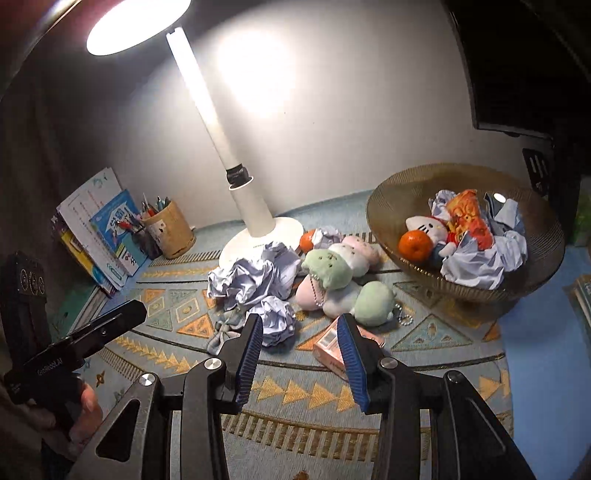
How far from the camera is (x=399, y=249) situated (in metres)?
0.25

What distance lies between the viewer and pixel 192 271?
0.42 m

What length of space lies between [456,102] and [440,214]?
0.633 feet

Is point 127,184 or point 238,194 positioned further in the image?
point 127,184

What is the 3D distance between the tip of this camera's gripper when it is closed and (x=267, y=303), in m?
0.11

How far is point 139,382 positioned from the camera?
0.192 ft

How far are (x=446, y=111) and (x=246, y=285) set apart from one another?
0.39m

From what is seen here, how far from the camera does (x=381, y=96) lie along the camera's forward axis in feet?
0.85

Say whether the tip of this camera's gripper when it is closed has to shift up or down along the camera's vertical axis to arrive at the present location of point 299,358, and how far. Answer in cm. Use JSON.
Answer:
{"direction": "down", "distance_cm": 6.5}

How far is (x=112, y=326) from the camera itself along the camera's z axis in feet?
0.38

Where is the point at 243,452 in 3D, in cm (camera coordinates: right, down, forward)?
(-5.2, 18.0, 15.4)

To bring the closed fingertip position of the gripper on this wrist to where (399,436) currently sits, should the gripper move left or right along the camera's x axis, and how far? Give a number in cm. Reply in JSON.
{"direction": "right", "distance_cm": 2.6}

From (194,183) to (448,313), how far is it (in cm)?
51.7

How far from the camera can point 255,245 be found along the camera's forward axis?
0.39 m

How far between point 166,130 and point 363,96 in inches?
15.52

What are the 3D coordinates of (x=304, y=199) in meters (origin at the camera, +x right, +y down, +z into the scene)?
(0.011, -0.117, 0.419)

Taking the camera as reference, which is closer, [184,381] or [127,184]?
[184,381]

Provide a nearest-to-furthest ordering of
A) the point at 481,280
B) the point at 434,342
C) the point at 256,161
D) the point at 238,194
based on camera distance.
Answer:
the point at 481,280 < the point at 434,342 < the point at 238,194 < the point at 256,161

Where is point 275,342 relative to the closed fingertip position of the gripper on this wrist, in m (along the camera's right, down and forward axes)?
(-0.026, 0.051, 0.106)

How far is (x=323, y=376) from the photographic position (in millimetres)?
199

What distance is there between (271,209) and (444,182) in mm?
331

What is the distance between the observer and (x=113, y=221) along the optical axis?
0.46 metres

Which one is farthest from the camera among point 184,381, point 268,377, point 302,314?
point 302,314

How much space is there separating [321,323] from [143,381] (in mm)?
207

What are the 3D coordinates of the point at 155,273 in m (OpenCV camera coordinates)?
(-0.349, 0.030, 0.477)

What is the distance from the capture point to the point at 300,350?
0.755ft

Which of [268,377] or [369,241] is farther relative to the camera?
[369,241]
